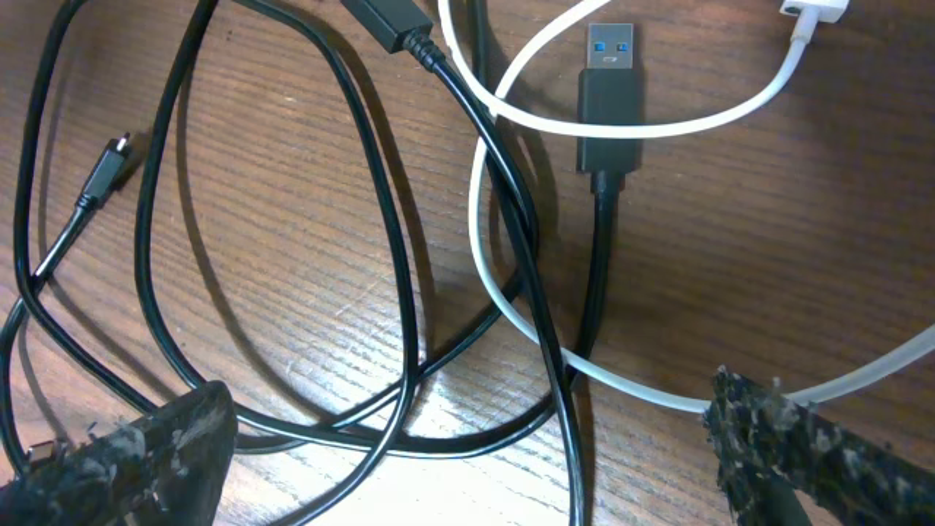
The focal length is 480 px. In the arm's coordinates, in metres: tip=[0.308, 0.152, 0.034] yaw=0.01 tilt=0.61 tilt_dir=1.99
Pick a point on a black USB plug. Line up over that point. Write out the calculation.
Black USB plug: at (608, 81)
Where the gripper would land: (503, 400)
Offset right in the image ≈ 0.031 m
Offset up in the image ≈ 0.087 m
Image right, in the arm's axes = (cos(yaw), sin(yaw)) = (cos(0.01), sin(0.01)) = (1.000, 0.010)
Image up, in the arm's axes = (-sin(yaw), cos(yaw)) = (-0.010, 1.000)
Move = offset right × image right + offset up × image up = 0.031 × (1.000, 0.010) + 0.087 × (-0.010, 1.000) = (0.030, 0.087) m
Goal = tip + move = (0.308, 0.152) + (0.030, 0.087) = (0.338, 0.239) m
Distance to move = √(0.030² + 0.087²) = 0.092 m
Lined up already (within 0.02 m)? 0.092 ≥ 0.02, so no
